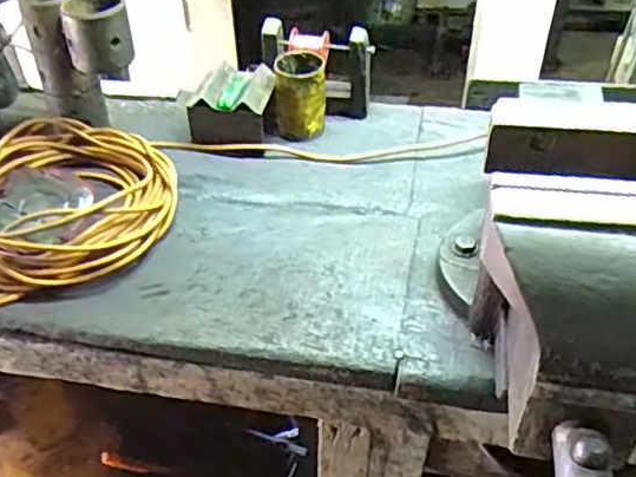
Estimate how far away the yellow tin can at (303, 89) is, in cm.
107.3
